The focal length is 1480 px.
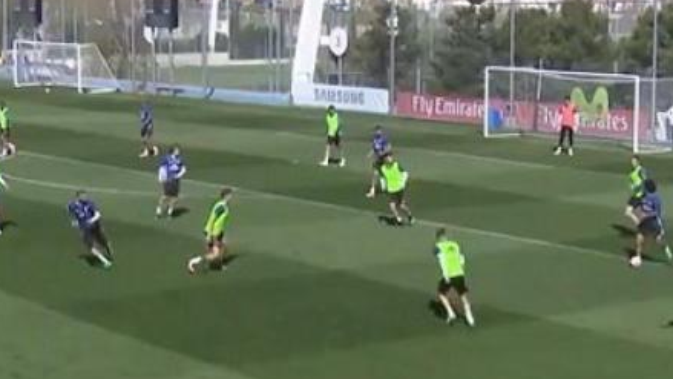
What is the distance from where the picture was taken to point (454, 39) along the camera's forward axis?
65.3 metres

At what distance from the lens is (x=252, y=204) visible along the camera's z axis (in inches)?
1307

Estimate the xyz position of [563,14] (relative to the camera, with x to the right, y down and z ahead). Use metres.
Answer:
(10.53, -8.13, 69.30)

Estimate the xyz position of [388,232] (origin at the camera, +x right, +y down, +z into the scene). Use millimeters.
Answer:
(1022, 846, 29249)

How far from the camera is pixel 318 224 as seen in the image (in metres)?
30.2

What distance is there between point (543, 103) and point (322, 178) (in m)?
17.3

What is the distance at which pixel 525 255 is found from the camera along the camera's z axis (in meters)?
27.0

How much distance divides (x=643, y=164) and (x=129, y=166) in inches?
574

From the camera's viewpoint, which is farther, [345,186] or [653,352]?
[345,186]

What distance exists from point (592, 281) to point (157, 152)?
2196 cm

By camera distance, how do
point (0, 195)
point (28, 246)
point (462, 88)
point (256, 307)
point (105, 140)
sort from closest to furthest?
point (256, 307), point (28, 246), point (0, 195), point (105, 140), point (462, 88)

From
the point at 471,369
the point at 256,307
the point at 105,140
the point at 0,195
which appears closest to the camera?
the point at 471,369

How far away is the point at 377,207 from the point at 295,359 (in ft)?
45.5

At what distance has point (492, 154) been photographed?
45094mm

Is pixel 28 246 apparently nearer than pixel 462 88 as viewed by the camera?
Yes

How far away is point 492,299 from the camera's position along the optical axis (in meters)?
23.0

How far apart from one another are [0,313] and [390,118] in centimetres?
3856

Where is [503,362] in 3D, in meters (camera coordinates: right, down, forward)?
(2.14, 2.22, 19.10)

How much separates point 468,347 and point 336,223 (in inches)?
425

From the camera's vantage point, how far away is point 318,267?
2543cm

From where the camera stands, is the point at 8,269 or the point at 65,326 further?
the point at 8,269

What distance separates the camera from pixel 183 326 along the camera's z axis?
2081 centimetres

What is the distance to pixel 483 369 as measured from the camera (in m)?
18.8
